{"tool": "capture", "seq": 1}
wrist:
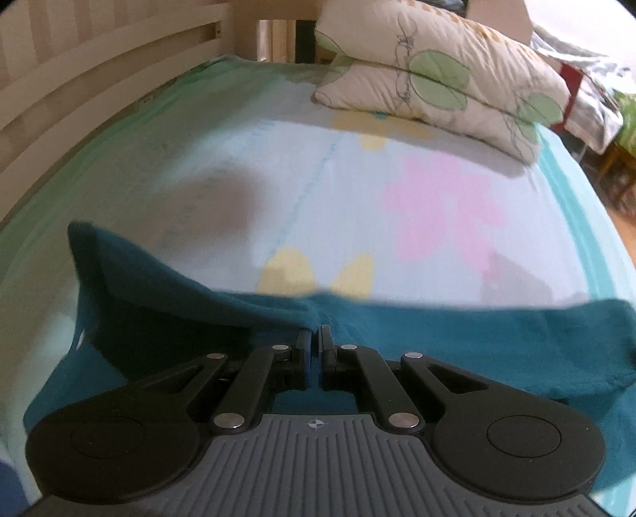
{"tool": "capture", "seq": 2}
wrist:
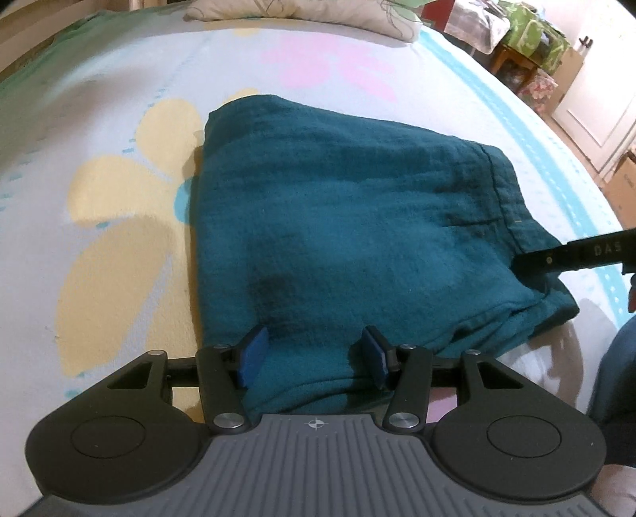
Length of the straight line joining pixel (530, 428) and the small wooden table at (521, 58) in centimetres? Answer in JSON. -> {"answer_cm": 185.5}
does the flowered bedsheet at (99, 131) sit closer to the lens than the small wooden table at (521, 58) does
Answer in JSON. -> {"answer": true}
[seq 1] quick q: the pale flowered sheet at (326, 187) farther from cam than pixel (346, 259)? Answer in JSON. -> {"answer": true}
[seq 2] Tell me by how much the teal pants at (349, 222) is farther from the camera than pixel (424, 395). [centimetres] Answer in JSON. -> {"answer_cm": 9.2}
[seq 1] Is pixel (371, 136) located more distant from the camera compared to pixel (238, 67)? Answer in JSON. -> {"answer": false}
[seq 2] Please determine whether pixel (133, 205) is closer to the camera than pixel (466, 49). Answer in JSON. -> {"answer": true}
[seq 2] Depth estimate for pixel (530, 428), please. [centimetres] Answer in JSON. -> {"answer_cm": 4.9}
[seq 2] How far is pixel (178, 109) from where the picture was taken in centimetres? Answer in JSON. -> {"answer_cm": 26.1}
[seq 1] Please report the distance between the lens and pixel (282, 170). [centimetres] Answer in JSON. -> {"answer_cm": 41.0}
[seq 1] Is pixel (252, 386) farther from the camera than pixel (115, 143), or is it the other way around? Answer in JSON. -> {"answer": "pixel (115, 143)"}
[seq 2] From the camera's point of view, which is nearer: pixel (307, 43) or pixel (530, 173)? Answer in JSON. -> {"answer": "pixel (530, 173)"}
